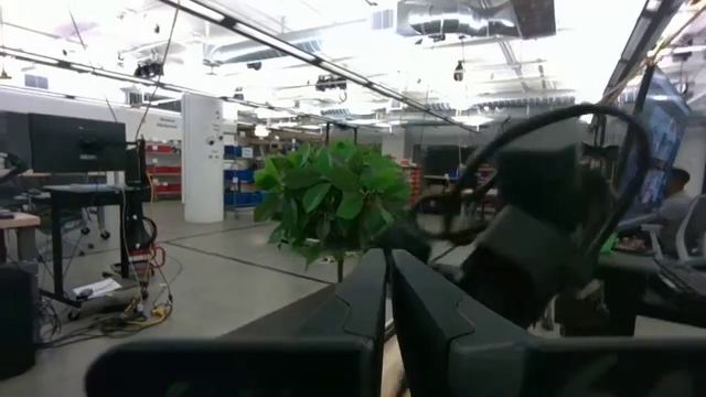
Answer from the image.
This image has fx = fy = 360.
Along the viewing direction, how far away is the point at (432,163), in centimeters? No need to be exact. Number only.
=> 571
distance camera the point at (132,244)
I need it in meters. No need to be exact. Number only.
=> 3.50
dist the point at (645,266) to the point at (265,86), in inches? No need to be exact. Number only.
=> 219
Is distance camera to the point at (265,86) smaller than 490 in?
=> yes
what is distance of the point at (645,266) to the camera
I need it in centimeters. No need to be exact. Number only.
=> 106
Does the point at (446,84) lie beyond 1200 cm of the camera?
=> no
